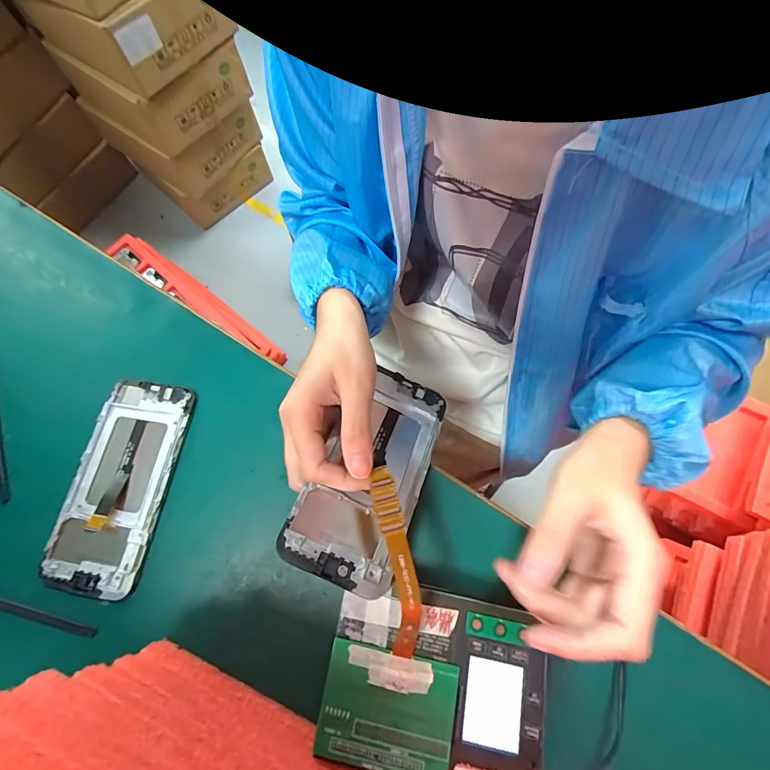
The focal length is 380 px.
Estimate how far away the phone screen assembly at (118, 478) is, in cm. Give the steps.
Edge pixels: (154, 383), (80, 595)
Actual size ≈ 17.5 cm
Size in the image = √((154 - 80)² + (595 - 383)²) = 225 px
Depth = focal length · actual size / size in the image = 380 · 17.5 / 225 = 29.6 cm
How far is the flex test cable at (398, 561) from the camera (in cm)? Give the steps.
Edge pixels: (383, 465), (412, 658)
Actual size ≈ 11.6 cm
Size in the image = √((412 - 383)² + (658 - 465)²) = 195 px
Depth = focal length · actual size / size in the image = 380 · 11.6 / 195 = 22.6 cm
